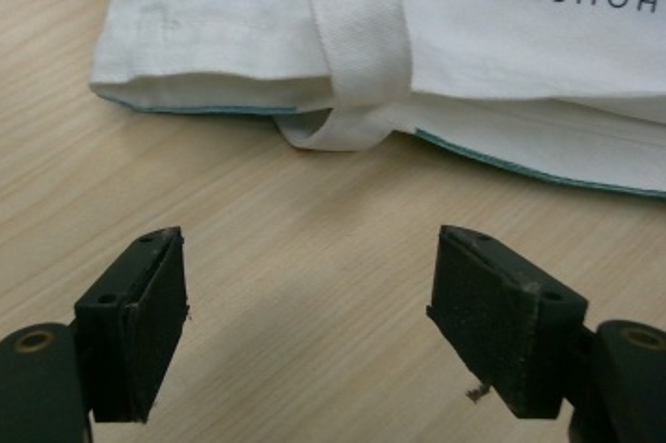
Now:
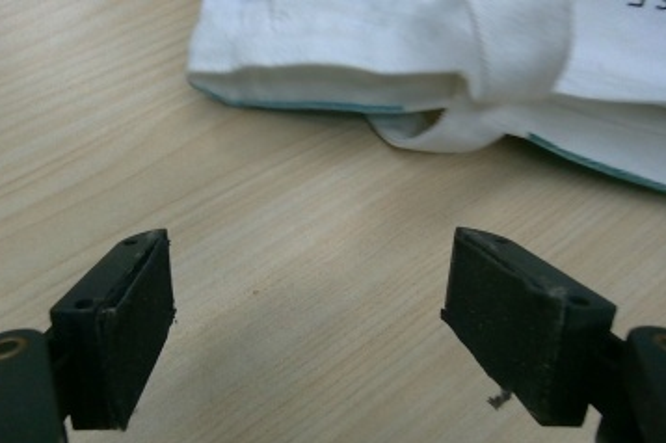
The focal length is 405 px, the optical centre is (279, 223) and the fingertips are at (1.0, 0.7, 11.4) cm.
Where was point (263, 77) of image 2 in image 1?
[168, 84]
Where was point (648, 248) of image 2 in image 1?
[572, 240]
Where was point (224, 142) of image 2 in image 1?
[149, 148]
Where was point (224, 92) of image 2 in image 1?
[134, 99]
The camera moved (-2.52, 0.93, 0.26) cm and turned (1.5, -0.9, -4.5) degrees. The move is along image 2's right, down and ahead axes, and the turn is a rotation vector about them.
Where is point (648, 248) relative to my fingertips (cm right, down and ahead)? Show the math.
Same point in image 1: (572, 240)
Lens distortion: small
With the camera's turn undone = (572, 240) rotated by (-1.5, 0.9, 4.5) degrees = (580, 274)
Parallax in x = 580 - 648 = -68 px
Pixels from centre = 580 - 279 = 301 px
Depth = (focal length · move right - pixels from centre · move ahead) / parallax = (405 · (-2.52) - 301 · 0.26) / (-68) = (-1020.6 - 78.26) / (-68) = -1098.86 / (-68) = 16.2 cm
Right of the camera = (x - centre x) · depth / focal length = (648 - 279) · 16.2 / 405 = 14.8 cm
Down from the camera = (y - centre y) · depth / focal length = (248 - 223) · 16.2 / 405 = 1.0 cm
From the fingertips = (right, down, depth) - fingertips = (14.8, 1.0, 16.2) - (1.0, 0.7, 11.4) = (13.8, 0.3, 4.8) cm
Between the fingers? no
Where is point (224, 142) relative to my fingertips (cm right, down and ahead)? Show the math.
Same point in image 1: (149, 148)
Lens distortion: small
With the camera's turn undone = (149, 148) rotated by (-1.5, 0.9, 4.5) degrees = (162, 150)
Parallax in x = 162 - 224 = -62 px
Pixels from centre = 162 - 279 = -117 px
Depth = (focal length · move right - pixels from centre · move ahead) / parallax = (405 · (-2.52) - (-117) · 0.26) / (-62) = (-1020.6 - (-30.42)) / (-62) = -990.18 / (-62) = 16.0 cm
Right of the camera = (x - centre x) · depth / focal length = (224 - 279) · 16.0 / 405 = -2.2 cm
Down from the camera = (y - centre y) · depth / focal length = (142 - 223) · 16.0 / 405 = -3.2 cm
From the fingertips = (right, down, depth) - fingertips = (-2.2, -3.2, 16.0) - (1.0, 0.7, 11.4) = (-3.2, -3.9, 4.6) cm
Between the fingers? no
